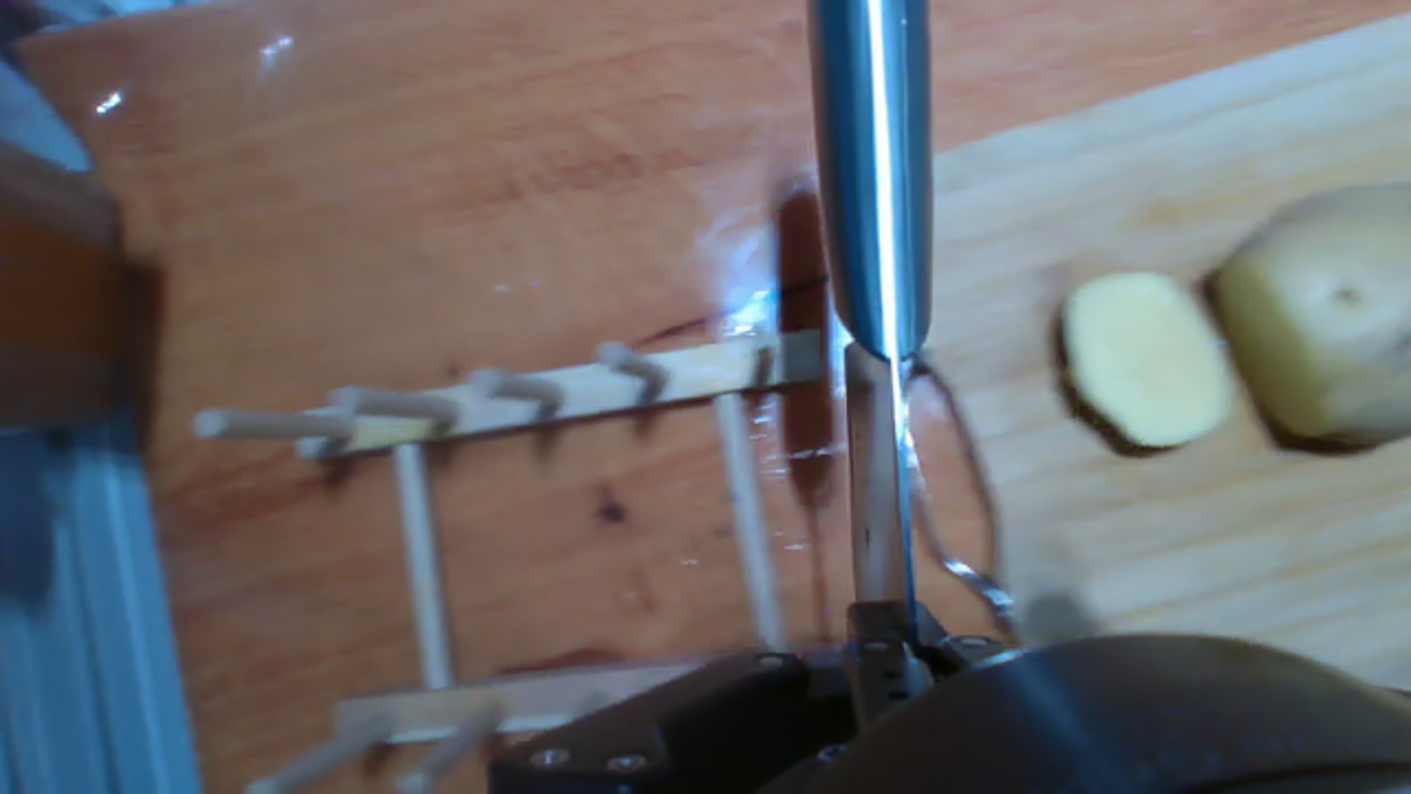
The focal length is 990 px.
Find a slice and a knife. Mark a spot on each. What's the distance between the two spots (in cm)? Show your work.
Slice: at (1143, 360), depth ≈ 35.9 cm
Knife: at (876, 199), depth ≈ 18.5 cm
Difference across the image ≈ 12.5 cm
Depth difference = 35.9 - 18.5 = 17.4 cm
Total distance = √(difference across the image² + depth difference²) = √(12.5² + 17.4²) = 21.4 cm
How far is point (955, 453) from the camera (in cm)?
39.5
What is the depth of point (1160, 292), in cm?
36.4
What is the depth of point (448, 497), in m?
0.412
